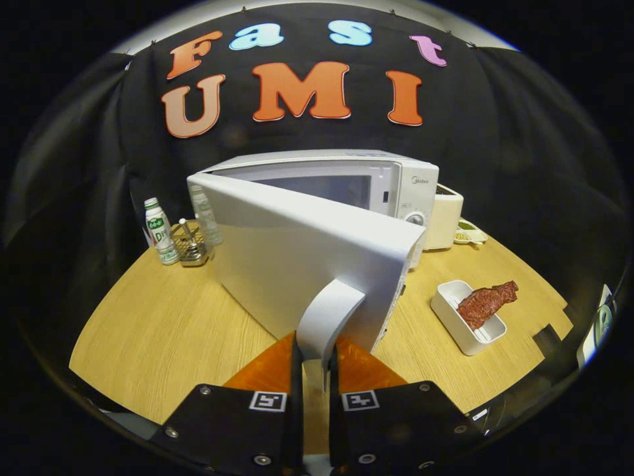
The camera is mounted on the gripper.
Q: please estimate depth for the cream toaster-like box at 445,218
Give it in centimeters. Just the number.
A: 46
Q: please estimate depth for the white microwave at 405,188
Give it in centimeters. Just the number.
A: 33
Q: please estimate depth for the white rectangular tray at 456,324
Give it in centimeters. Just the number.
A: 26
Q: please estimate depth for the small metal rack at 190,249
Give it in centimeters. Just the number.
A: 49
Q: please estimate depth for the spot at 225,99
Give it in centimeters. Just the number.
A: 59
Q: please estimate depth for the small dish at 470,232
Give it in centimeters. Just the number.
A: 57
